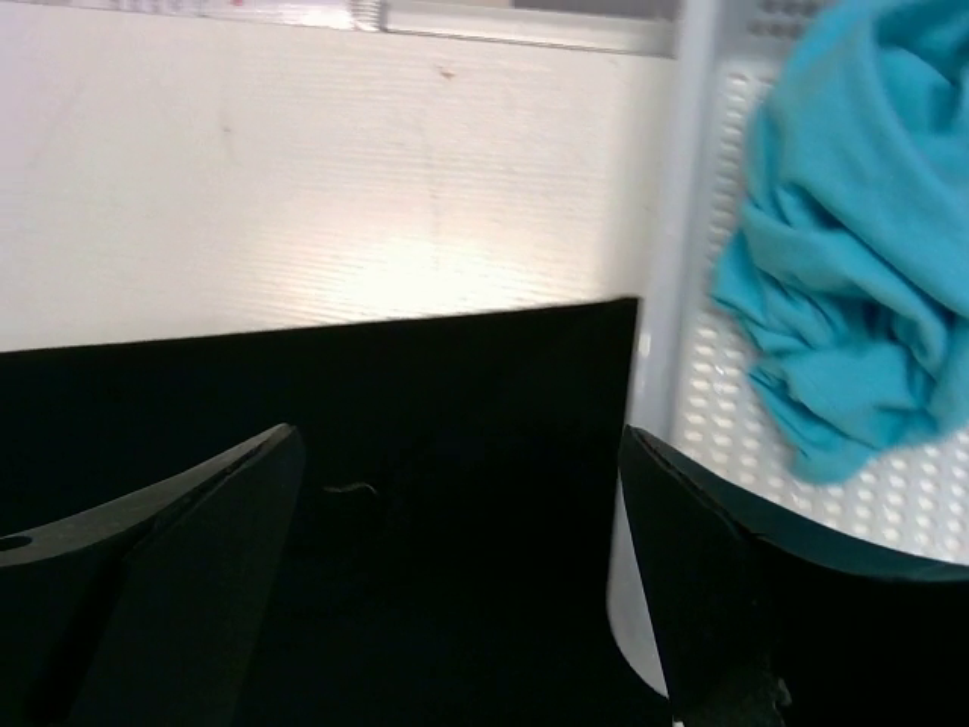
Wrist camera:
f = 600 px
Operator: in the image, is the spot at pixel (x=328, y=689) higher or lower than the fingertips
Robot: The spot at pixel (x=328, y=689) is lower in the image.
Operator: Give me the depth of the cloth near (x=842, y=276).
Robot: About 9.4 in from the camera.
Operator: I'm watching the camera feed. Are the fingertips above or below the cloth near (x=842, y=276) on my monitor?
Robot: In the image, the fingertips are below the cloth near (x=842, y=276).
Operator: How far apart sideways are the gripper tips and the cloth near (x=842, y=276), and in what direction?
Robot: That's 6.0 in to the right.
